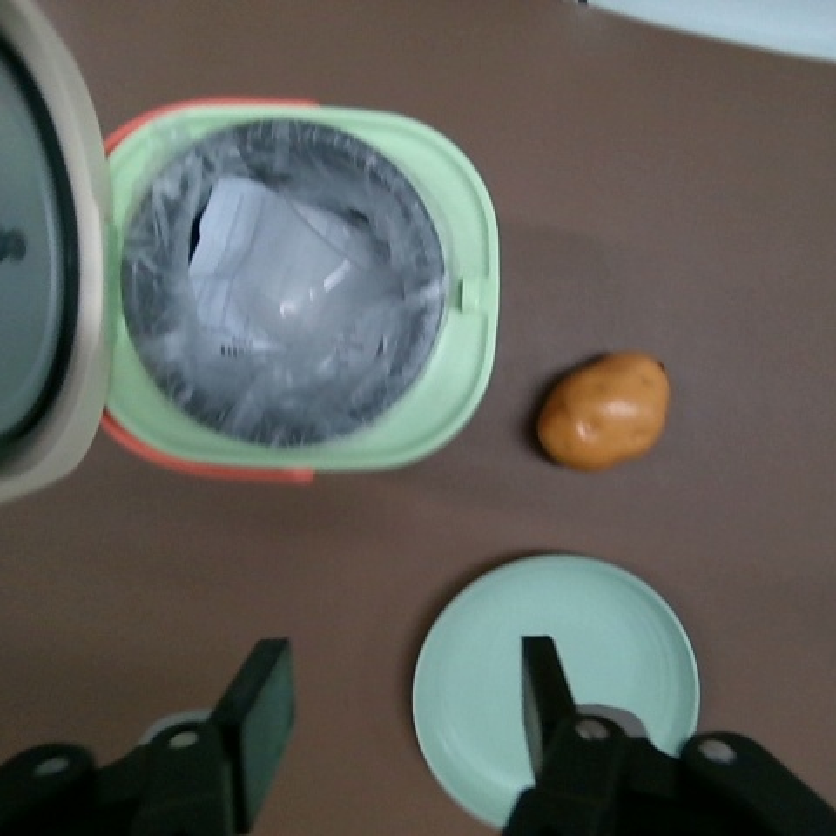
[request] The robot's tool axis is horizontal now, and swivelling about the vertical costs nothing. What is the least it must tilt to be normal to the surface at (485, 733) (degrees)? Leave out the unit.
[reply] 88
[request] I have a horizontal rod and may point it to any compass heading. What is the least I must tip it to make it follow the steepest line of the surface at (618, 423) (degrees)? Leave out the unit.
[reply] 7
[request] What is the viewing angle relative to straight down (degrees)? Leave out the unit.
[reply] 3
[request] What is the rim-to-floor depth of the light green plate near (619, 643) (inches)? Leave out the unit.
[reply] 0.4
